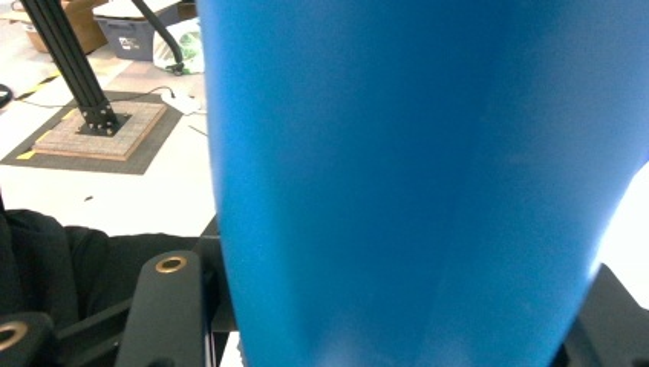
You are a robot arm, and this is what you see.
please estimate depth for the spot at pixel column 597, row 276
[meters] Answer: 0.072 m
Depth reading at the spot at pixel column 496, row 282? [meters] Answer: 0.052 m
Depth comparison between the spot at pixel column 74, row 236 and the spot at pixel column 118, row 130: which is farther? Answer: The spot at pixel column 118, row 130
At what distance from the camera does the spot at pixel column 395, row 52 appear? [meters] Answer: 0.037 m
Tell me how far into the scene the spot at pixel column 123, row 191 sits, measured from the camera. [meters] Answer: 1.253 m
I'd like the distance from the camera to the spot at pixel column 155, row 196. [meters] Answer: 1.241 m
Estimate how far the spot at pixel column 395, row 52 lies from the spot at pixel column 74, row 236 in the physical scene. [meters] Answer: 0.463 m
